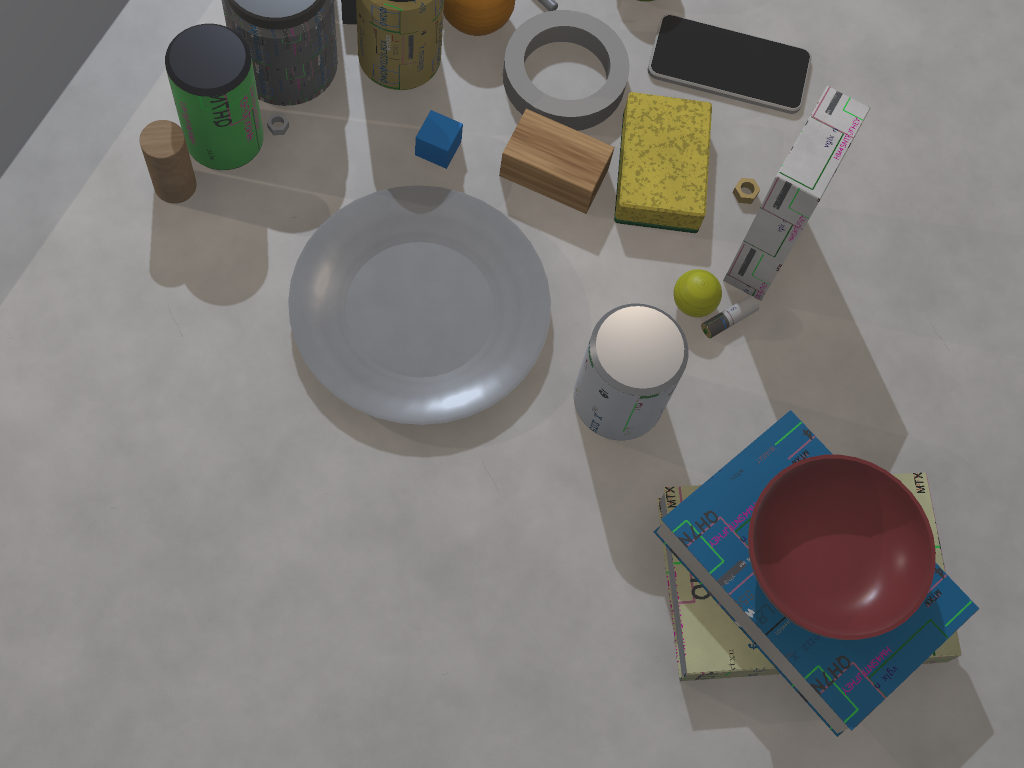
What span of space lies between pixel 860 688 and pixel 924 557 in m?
0.104

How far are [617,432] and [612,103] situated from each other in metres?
0.301

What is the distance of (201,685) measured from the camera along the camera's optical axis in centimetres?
104.3

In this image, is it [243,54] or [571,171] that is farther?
[571,171]

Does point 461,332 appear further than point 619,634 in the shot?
Yes

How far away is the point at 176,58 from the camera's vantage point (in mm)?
1092

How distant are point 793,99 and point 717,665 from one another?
515 millimetres

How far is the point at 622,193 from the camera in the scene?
3.878 feet

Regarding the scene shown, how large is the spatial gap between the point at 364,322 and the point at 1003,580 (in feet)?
1.801

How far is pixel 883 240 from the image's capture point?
1.223 meters

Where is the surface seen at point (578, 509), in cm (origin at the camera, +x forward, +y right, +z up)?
(111.4, 5.2, -9.9)

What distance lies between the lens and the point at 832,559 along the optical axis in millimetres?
1043

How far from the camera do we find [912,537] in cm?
103.2

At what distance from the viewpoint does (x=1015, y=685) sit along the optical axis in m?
1.091

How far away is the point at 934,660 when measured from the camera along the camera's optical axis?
107.9 cm

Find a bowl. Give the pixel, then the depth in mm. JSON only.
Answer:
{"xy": [841, 547], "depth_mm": 1047}

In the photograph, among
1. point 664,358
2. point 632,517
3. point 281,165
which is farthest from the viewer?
point 281,165

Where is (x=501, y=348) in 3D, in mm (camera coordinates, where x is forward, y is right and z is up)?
(1148, -9, 29)
